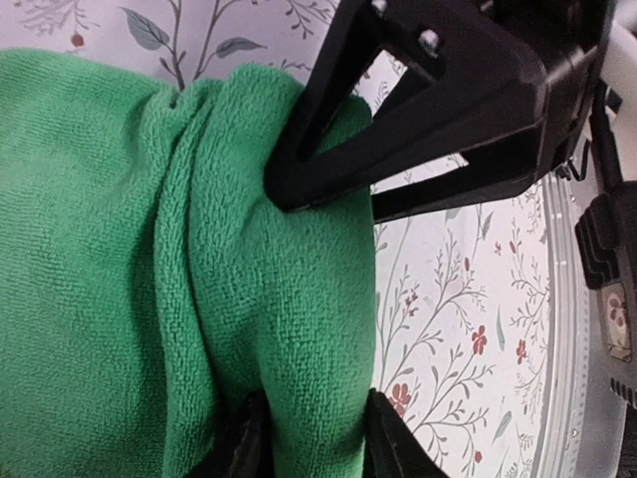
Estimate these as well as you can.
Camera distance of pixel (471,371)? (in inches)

Approximately 6.9 in

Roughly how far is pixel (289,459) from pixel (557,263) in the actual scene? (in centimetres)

Approximately 32.2 cm

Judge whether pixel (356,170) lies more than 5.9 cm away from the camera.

Yes

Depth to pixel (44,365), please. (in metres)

Approximately 0.075 m

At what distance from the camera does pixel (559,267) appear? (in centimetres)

Approximately 28.0 cm

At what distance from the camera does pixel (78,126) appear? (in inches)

Approximately 3.7 in

